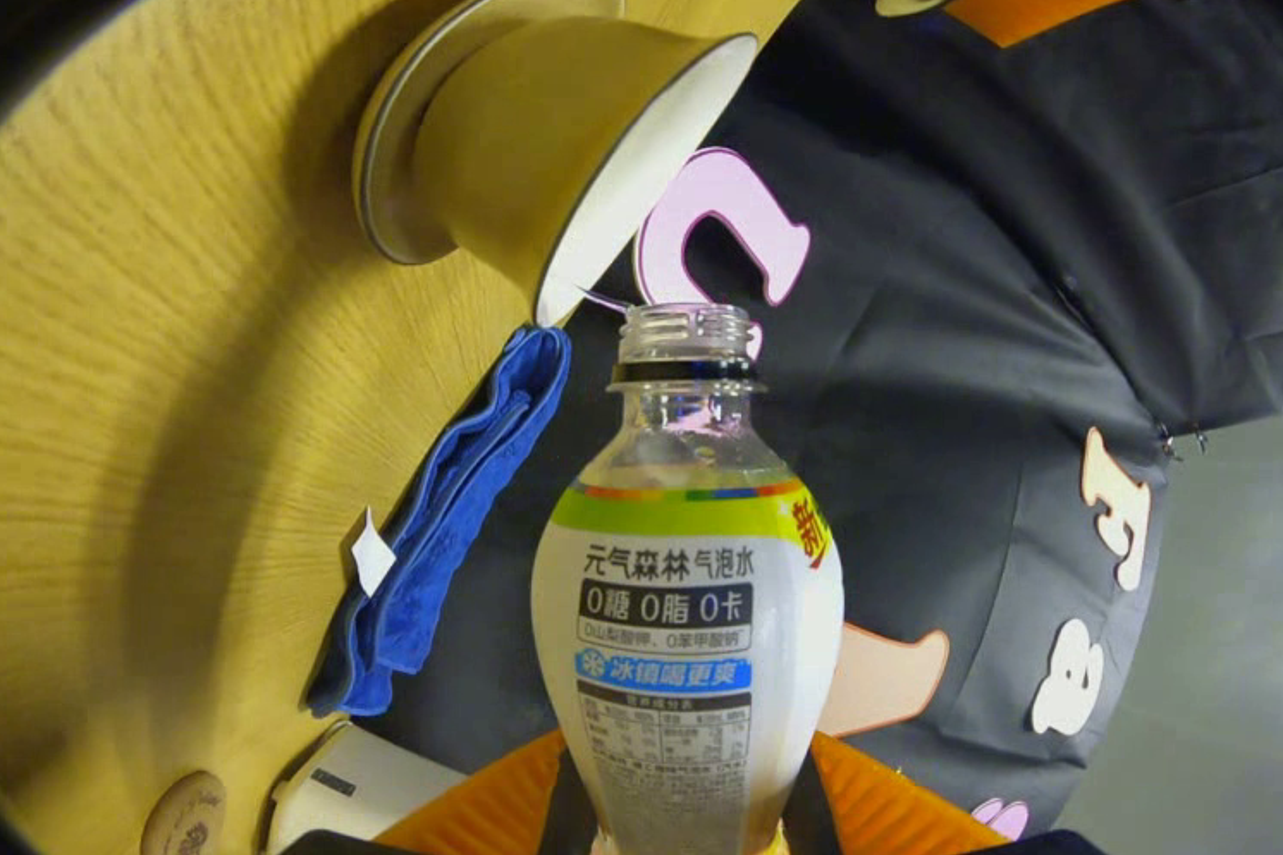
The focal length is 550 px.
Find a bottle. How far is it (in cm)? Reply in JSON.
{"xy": [690, 558], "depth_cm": 8.2}
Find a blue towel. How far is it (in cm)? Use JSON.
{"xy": [537, 351], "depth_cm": 38.9}
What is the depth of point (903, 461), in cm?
75.0
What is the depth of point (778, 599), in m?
0.084
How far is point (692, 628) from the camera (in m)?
0.080
